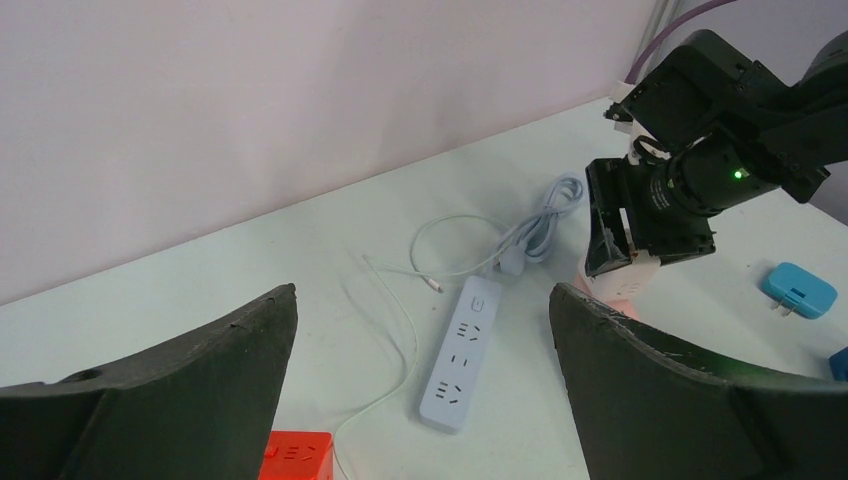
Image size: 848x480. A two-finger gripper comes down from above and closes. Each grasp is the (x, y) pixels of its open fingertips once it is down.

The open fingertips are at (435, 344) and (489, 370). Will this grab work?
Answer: Yes

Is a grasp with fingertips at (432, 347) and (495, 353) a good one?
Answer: Yes

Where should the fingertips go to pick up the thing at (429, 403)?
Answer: [[435, 342], [493, 361]]

